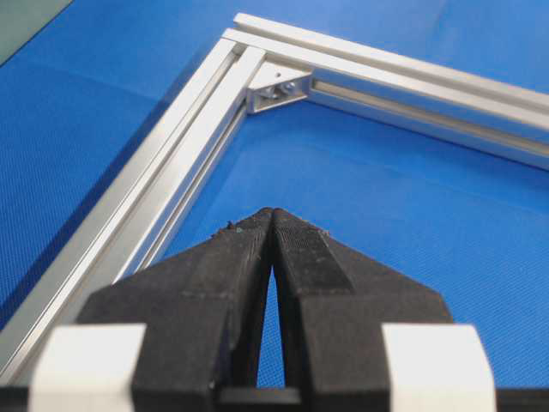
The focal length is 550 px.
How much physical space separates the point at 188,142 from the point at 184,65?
99 mm

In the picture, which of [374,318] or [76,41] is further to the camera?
[76,41]

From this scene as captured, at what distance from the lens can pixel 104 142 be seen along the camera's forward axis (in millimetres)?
306

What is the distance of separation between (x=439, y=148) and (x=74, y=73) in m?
0.227

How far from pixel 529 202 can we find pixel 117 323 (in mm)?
277

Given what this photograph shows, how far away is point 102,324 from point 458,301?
216 millimetres

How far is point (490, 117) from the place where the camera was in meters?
0.295

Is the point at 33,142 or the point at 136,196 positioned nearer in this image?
the point at 136,196

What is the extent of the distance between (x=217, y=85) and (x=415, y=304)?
0.846 ft

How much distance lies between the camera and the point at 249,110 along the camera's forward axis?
0.320 m

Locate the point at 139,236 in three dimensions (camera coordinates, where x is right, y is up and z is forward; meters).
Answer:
(-0.054, -0.015, 0.236)

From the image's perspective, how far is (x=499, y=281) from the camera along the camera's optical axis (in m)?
0.262

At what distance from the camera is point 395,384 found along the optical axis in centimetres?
6.2

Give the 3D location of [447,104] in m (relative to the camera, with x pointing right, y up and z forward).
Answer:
(0.100, 0.054, 0.298)

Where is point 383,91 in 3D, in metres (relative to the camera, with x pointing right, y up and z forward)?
(0.066, 0.062, 0.307)

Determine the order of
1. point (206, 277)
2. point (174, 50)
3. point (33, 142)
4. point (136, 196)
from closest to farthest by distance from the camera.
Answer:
point (206, 277) < point (136, 196) < point (33, 142) < point (174, 50)

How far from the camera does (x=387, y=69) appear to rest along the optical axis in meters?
0.313

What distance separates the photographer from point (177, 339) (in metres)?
0.068

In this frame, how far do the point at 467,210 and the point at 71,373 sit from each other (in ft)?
0.853

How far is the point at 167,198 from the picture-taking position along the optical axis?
0.248 metres

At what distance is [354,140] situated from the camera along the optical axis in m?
0.316

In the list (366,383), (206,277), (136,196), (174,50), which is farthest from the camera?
(174,50)
